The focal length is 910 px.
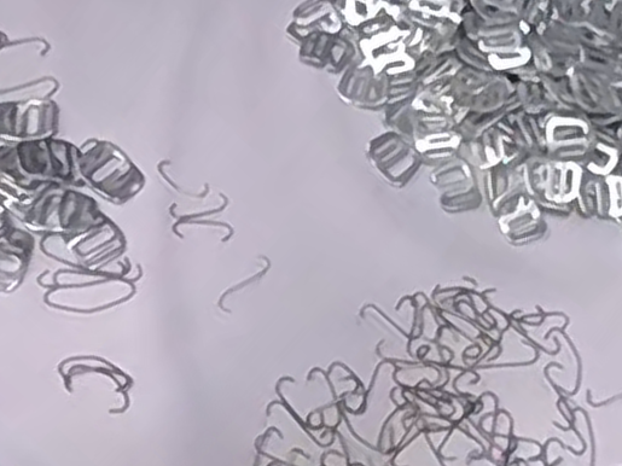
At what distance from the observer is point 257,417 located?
1.583 ft

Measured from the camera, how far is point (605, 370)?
504 millimetres

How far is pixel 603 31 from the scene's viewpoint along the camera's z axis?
1.810 ft

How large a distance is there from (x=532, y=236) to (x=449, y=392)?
11.0cm

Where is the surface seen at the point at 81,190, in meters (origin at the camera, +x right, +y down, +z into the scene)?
(-0.134, -0.025, 0.534)

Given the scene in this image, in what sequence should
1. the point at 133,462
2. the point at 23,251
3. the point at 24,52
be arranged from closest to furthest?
the point at 133,462 → the point at 23,251 → the point at 24,52

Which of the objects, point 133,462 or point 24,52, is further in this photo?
point 24,52

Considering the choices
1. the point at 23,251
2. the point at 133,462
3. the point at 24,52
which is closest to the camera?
the point at 133,462

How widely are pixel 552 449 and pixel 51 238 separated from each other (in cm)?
30.1

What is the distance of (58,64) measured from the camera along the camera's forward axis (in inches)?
22.69

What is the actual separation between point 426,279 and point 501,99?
125 millimetres

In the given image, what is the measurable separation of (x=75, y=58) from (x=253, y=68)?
112 mm

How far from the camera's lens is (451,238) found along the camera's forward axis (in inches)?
21.09

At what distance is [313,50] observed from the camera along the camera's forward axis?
584mm

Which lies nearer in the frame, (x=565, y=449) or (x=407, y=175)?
(x=565, y=449)

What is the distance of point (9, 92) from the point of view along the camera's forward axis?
564 mm

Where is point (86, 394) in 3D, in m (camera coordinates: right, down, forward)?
(-0.119, 0.085, 0.482)

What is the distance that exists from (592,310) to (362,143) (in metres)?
0.168

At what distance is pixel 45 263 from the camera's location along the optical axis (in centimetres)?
51.5

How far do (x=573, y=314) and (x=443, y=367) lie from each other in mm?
83

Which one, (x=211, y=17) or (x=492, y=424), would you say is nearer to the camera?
(x=492, y=424)

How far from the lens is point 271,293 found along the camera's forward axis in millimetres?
516

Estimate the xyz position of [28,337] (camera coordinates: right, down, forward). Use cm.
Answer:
(-15.2, 5.6, 49.2)
